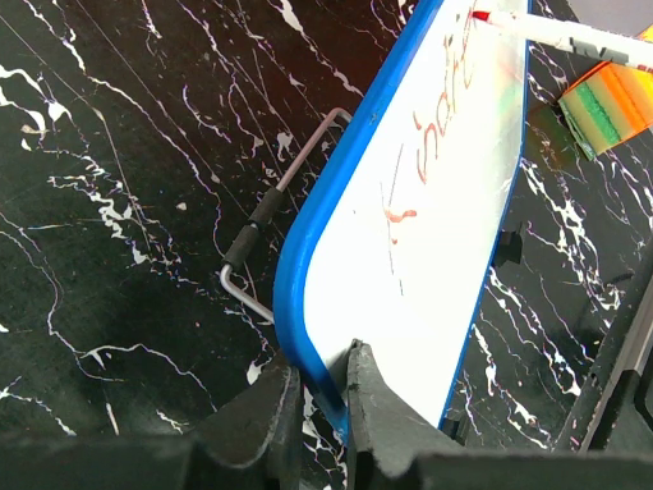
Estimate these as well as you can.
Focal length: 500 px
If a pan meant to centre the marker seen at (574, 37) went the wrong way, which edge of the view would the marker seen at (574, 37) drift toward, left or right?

right

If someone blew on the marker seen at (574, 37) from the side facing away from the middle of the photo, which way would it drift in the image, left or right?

left

